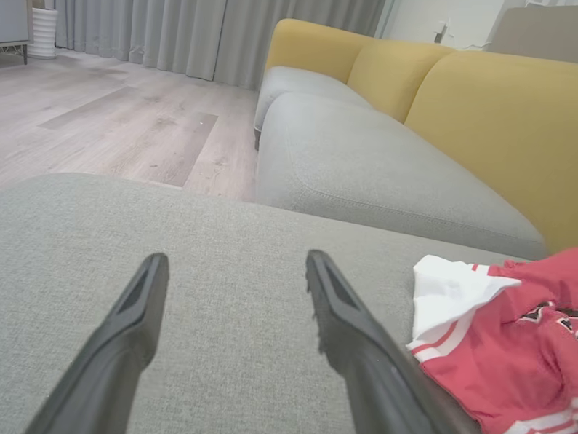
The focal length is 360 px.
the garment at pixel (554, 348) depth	26.2 cm
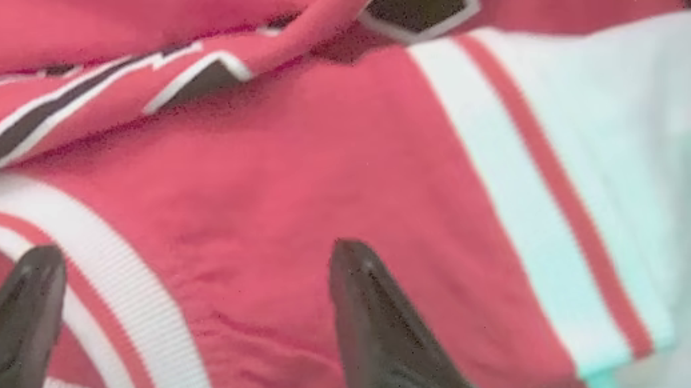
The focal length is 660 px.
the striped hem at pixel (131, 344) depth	10.9 cm
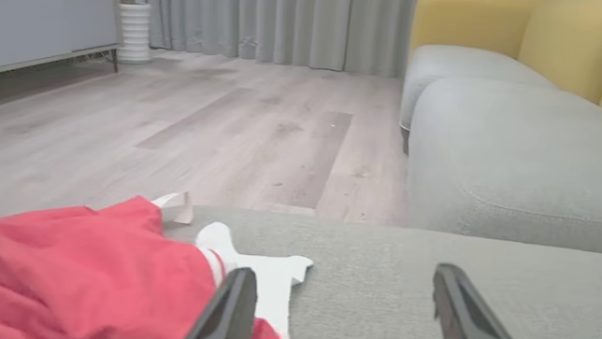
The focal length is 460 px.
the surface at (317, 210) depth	134.9 cm
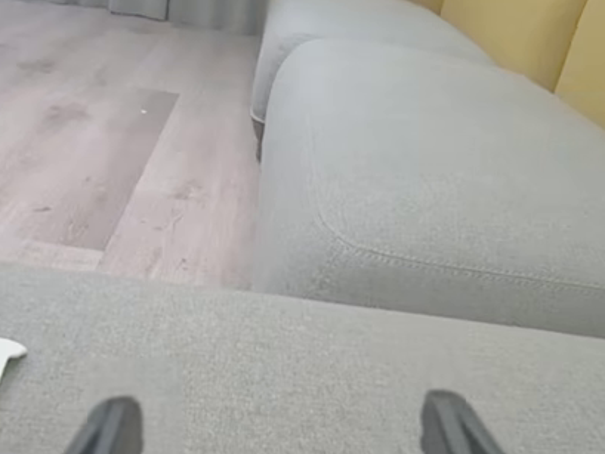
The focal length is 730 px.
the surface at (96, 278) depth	45.8 cm
